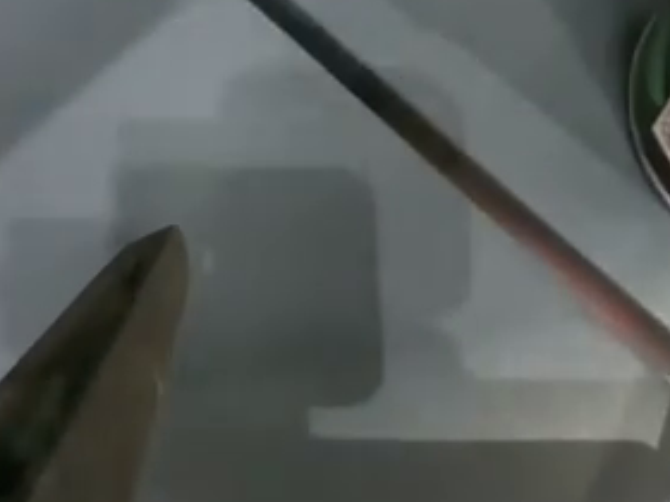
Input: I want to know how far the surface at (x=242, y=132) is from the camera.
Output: 6.2 inches
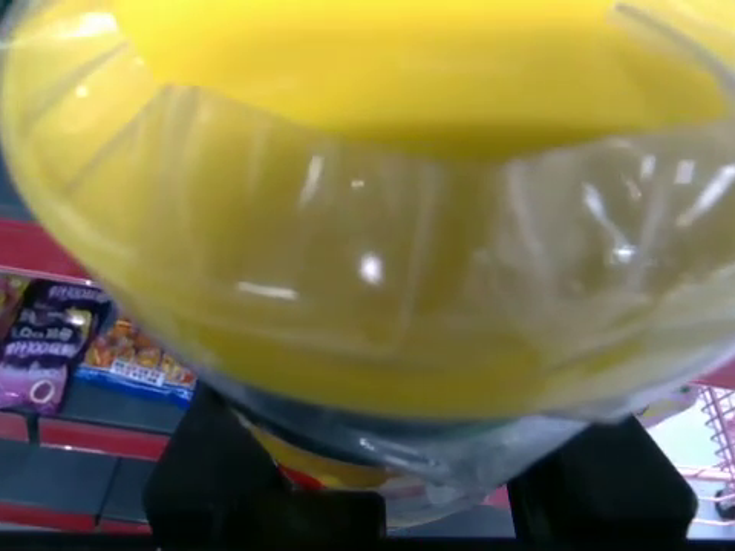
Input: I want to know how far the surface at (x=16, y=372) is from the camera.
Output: 26.3 inches
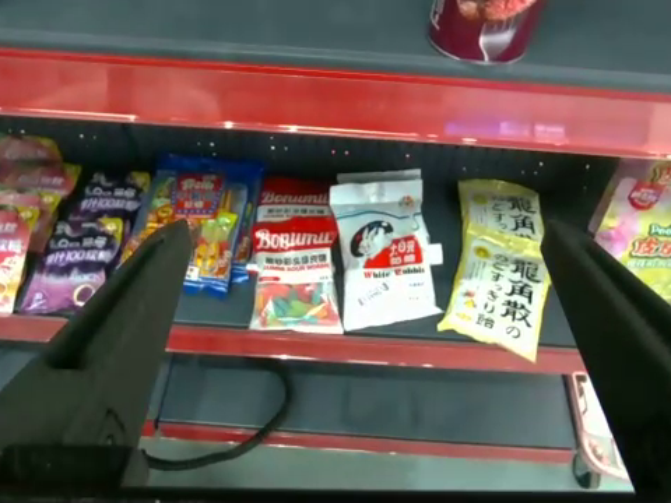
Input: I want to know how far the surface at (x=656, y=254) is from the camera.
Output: 23.4 inches
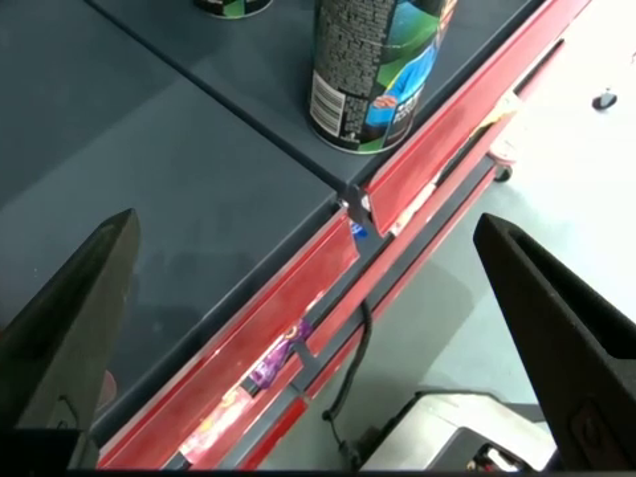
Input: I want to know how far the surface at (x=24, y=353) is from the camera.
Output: 3.0 inches
